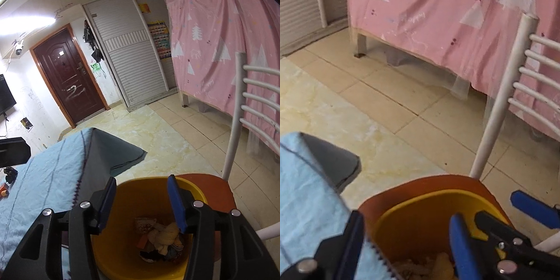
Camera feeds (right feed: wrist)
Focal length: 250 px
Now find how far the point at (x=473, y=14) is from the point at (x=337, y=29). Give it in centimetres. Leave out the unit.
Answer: 150.2
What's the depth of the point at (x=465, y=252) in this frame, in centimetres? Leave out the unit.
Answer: 8.8
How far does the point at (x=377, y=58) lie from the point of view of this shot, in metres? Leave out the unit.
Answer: 1.783
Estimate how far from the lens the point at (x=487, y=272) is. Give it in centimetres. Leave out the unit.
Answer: 7.3
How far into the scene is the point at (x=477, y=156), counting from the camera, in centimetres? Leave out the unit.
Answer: 62.0
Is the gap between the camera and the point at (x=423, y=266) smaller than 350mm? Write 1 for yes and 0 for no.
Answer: 0
